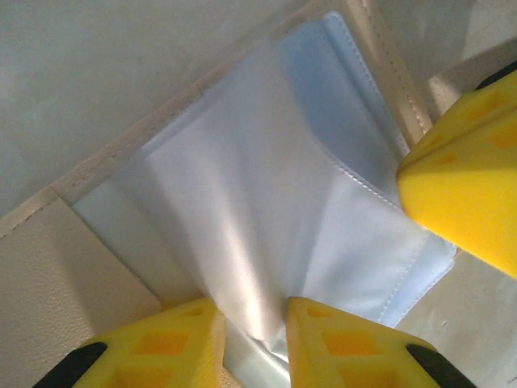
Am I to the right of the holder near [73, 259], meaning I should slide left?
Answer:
yes
